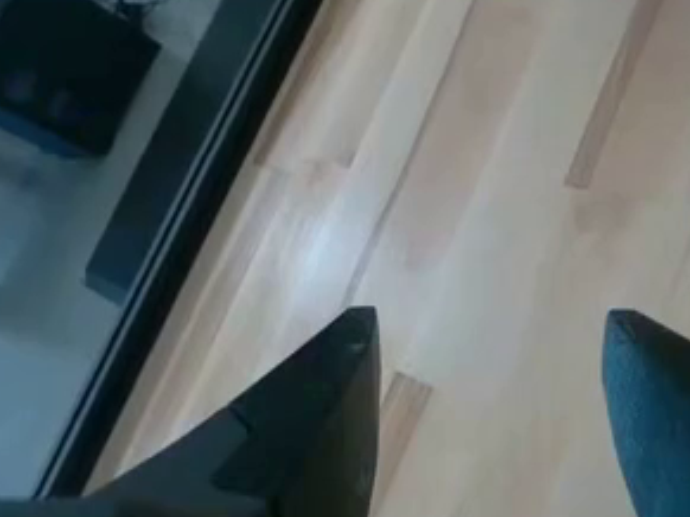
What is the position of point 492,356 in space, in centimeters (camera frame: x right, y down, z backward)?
(5.8, 3.9, -30.1)

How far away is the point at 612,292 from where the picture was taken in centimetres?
27.4

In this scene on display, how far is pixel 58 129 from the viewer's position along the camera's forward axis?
259.0 centimetres

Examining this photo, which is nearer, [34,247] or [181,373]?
[181,373]

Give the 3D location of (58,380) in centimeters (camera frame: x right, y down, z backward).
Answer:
(-82.6, 35.2, -235.6)

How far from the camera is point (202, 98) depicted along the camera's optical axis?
2.359m

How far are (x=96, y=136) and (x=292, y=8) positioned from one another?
91.90 inches

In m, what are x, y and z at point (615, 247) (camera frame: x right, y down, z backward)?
(0.101, -0.004, -0.279)

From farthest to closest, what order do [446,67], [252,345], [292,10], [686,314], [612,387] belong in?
[292,10] > [252,345] > [446,67] > [686,314] > [612,387]

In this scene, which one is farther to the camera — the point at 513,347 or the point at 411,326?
the point at 411,326

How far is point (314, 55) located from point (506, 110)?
165 millimetres

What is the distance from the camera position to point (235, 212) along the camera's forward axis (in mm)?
463

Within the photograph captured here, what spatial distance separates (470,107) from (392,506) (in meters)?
0.182

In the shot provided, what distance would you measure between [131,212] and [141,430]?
2.021m

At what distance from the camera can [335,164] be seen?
0.415 meters

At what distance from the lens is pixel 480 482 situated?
28.5 cm

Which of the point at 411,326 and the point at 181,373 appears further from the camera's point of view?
the point at 181,373

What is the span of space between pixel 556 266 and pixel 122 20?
2.659m

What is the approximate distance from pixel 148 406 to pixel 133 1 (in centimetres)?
286.4

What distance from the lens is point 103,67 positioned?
2.660m

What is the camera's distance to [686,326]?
0.251 meters

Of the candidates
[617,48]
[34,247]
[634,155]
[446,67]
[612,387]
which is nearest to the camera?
[612,387]

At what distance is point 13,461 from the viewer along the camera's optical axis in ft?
7.729
